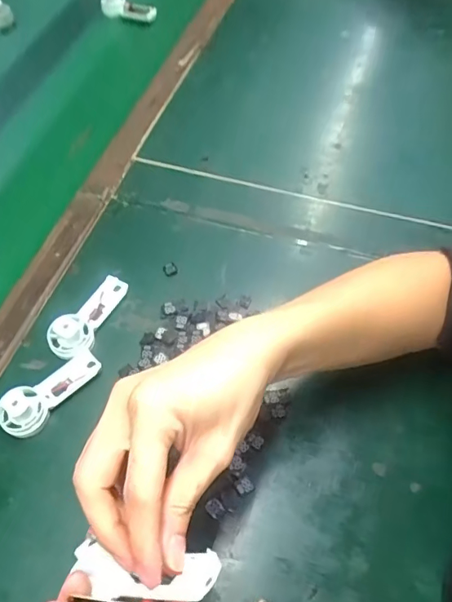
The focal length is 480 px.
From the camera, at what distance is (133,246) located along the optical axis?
0.51m

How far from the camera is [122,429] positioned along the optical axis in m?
0.23

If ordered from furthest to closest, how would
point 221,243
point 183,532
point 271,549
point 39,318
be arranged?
point 221,243 → point 39,318 → point 271,549 → point 183,532

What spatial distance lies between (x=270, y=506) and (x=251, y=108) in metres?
0.71

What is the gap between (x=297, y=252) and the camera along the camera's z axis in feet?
1.66

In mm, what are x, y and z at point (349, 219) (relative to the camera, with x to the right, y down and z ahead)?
(127, -83, 522)

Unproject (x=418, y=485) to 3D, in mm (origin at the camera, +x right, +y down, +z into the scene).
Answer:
(146, 142, 372)

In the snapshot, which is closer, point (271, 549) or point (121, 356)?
point (271, 549)

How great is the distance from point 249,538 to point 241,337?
0.16 meters

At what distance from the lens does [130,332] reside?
444 millimetres

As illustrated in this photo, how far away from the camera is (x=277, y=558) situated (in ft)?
1.12

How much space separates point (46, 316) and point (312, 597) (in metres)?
0.33

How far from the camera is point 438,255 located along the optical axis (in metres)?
0.38

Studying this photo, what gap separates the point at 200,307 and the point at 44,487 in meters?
0.21

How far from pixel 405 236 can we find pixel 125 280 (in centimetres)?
29.1

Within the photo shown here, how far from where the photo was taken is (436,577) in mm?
333

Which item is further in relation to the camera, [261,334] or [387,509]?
[387,509]

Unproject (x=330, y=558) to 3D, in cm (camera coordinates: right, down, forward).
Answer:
(7.5, 18.5, 34.1)

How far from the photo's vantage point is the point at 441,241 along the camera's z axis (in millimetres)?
516

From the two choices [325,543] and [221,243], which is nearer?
[325,543]

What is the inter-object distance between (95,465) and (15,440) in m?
0.19

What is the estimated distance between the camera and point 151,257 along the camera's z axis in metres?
0.50

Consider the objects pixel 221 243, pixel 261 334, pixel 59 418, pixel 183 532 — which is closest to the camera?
pixel 183 532
